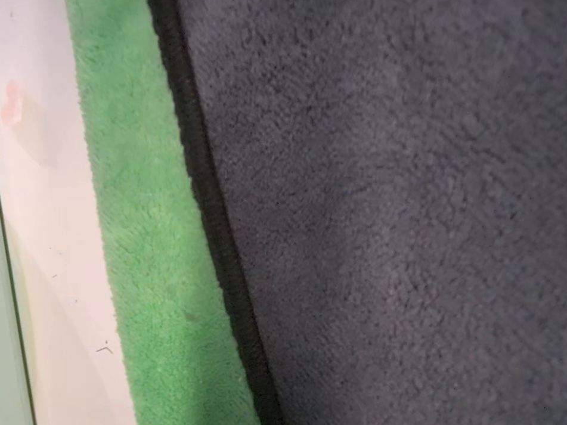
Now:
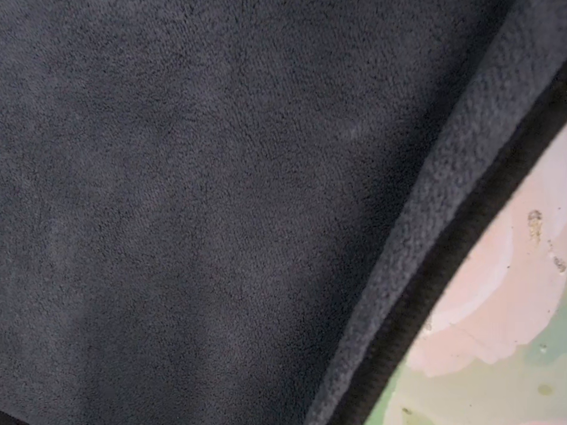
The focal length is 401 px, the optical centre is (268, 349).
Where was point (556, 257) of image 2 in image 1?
out of view
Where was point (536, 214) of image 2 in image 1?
out of view
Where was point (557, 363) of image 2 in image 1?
out of view
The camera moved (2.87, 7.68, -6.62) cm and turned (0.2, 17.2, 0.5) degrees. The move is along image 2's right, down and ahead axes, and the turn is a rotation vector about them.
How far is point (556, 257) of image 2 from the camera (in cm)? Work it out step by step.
Same point in image 1: out of view, so can't triangulate
Estimated depth ~ 14.1 cm
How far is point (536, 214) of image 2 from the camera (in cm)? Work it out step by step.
Same point in image 1: out of view, so can't triangulate
Estimated depth ~ 14.1 cm
